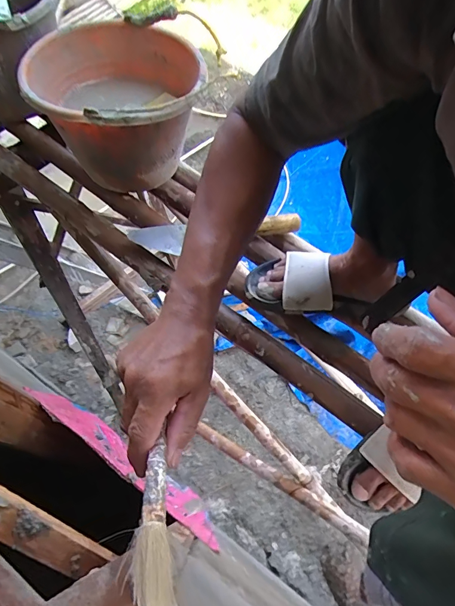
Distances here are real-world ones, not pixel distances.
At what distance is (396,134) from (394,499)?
0.466m

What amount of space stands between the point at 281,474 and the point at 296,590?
1.041 meters

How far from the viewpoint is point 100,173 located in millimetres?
673

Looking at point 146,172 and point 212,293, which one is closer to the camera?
point 212,293

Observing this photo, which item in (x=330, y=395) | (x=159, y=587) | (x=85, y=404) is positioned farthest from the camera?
(x=85, y=404)

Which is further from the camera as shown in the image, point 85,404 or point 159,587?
point 85,404

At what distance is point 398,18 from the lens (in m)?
0.211

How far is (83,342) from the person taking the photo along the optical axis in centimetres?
147.1

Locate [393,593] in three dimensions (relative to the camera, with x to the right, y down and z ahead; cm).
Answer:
(10.8, 19.0, 25.0)

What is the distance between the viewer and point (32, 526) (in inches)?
9.89

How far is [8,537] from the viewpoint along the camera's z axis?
0.804ft

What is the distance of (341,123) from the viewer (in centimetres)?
30.0

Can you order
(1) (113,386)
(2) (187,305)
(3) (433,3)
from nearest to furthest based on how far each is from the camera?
(3) (433,3), (2) (187,305), (1) (113,386)

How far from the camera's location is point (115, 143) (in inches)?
22.98

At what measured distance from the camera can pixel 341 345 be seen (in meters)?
0.613

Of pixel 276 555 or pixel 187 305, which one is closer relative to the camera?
pixel 187 305

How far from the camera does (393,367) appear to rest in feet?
0.653

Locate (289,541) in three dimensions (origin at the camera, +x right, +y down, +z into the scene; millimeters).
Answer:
(306, 1186, 1895)

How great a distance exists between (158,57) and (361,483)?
0.777 meters

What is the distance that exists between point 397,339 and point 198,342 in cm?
16.2

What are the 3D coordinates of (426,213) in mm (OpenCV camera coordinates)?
(220, -100, 419)

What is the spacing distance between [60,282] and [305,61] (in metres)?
1.083

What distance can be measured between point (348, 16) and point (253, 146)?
0.116 m
